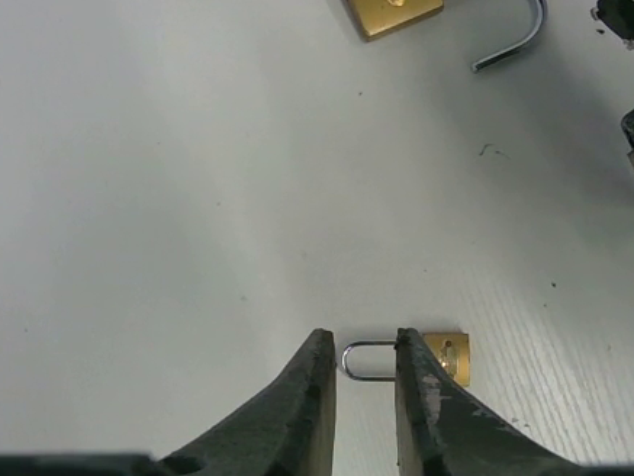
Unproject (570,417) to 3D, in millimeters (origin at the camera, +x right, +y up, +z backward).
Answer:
(146, -103, -345)

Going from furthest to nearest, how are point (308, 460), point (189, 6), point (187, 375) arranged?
point (189, 6) > point (187, 375) > point (308, 460)

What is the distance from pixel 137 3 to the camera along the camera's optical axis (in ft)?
1.308

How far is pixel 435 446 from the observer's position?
0.259 feet

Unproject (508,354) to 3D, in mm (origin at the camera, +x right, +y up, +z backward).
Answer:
(111, -68, -353)

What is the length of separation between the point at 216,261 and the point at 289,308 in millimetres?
51

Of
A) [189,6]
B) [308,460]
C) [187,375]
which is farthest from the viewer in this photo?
[189,6]

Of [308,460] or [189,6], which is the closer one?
[308,460]

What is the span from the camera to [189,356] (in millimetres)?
368

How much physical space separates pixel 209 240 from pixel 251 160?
53 mm

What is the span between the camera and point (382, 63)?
15.01 inches

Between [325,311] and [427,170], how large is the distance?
102 mm

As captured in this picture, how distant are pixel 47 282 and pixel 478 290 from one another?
0.252 metres

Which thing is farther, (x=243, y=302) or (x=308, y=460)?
(x=243, y=302)

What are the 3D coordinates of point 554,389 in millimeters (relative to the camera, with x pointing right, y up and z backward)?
(137, -87, -348)

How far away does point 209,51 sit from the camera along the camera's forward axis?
391mm

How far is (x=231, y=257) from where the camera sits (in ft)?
1.226

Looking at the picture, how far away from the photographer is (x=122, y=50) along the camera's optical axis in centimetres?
39.6

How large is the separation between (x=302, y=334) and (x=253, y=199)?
0.085 m

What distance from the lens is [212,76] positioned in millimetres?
389

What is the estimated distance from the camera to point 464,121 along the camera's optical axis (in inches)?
14.66

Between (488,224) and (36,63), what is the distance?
289 millimetres

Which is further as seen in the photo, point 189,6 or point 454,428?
point 189,6
